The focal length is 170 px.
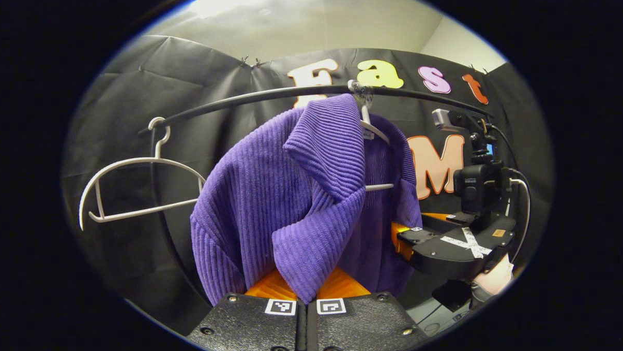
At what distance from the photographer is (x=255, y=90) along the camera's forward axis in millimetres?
786

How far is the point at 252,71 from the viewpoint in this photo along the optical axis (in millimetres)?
800

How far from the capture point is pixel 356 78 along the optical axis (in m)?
0.633

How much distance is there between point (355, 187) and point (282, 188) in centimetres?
4.8

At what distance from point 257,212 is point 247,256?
0.036 m

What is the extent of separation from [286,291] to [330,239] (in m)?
0.046

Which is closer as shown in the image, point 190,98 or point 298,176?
point 298,176

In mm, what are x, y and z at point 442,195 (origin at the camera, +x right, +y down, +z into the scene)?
(554, 93, 534)

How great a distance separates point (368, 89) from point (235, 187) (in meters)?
0.239

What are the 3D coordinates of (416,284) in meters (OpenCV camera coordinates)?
(0.541, 0.621, 0.526)

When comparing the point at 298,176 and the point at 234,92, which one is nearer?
the point at 298,176

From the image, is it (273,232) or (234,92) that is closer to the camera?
(273,232)

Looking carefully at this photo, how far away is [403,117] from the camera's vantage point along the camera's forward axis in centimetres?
57.7

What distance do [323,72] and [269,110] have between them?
1.159ft

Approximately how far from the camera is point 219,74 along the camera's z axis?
56.7 centimetres

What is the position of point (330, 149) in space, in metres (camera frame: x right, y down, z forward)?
(0.012, -0.020, 0.108)

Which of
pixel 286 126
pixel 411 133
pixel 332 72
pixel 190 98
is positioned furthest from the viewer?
pixel 332 72

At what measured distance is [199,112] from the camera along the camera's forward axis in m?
0.198

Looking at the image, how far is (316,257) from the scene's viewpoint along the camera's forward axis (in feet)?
0.264

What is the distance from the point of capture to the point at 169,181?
0.365 metres

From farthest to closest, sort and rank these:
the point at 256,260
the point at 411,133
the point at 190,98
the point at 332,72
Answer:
the point at 332,72 → the point at 411,133 → the point at 190,98 → the point at 256,260

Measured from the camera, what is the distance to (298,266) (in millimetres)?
78

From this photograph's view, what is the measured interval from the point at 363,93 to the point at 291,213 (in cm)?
22.0
